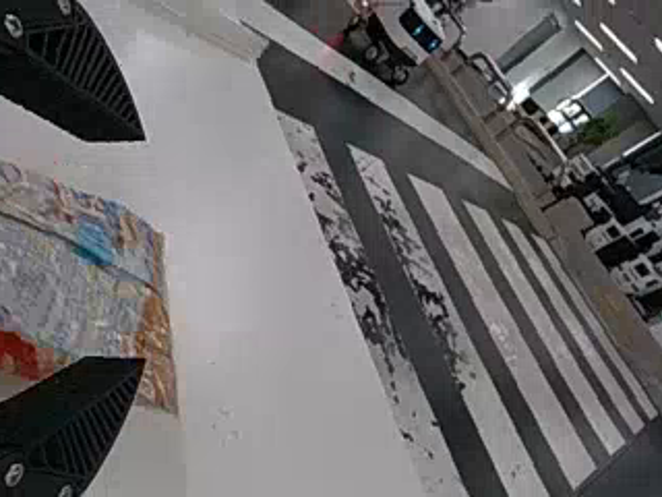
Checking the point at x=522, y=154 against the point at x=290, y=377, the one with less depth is the point at x=290, y=377.
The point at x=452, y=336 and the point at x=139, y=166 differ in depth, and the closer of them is the point at x=139, y=166.
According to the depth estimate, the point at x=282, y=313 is 45.3 centimetres from the camera.
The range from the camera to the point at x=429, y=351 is 222.7 centimetres.
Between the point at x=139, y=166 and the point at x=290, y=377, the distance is 24.7 centimetres.
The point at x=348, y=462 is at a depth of 40.6 centimetres.
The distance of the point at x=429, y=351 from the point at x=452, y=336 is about 31.6 centimetres.
